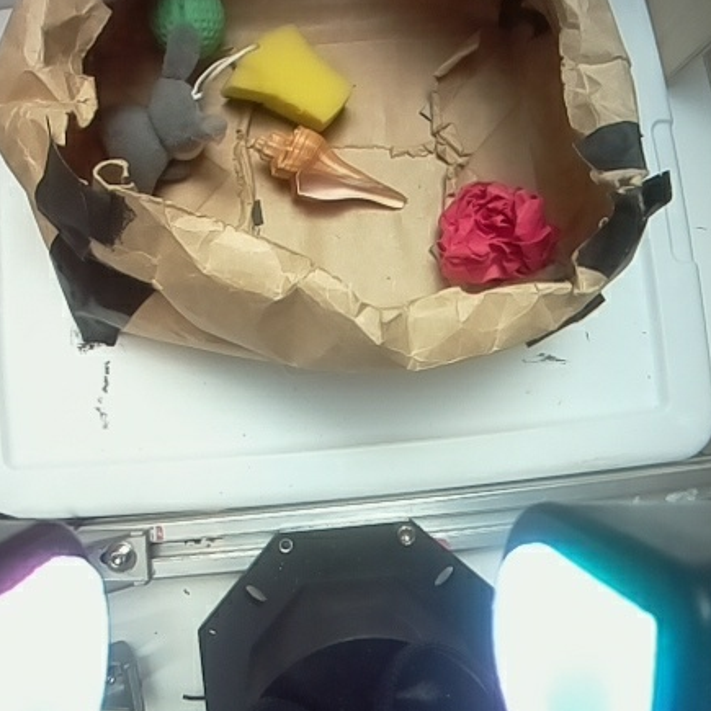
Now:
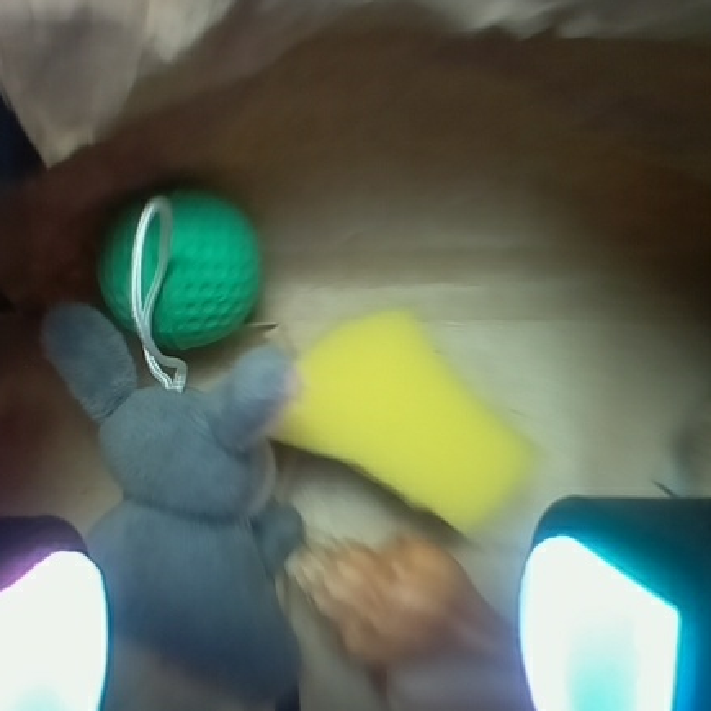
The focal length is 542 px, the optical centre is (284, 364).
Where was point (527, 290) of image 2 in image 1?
[358, 25]
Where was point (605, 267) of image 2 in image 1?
[397, 10]
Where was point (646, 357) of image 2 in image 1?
[417, 55]
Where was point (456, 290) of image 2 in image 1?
[323, 27]
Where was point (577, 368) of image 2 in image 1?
[383, 62]
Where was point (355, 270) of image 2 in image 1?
[271, 20]
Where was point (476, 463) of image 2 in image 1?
[327, 91]
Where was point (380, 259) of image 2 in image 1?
[283, 13]
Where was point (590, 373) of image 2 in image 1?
[390, 64]
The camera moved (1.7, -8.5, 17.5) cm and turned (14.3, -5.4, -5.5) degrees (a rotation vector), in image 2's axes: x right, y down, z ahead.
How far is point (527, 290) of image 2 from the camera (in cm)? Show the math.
Match in image 1: (358, 25)
Lens distortion: too large to triangulate
Depth by eye ≈ 15.2 cm
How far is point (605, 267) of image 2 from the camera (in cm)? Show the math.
Match in image 1: (397, 10)
Lens distortion: too large to triangulate
Depth by eye ≈ 15.0 cm
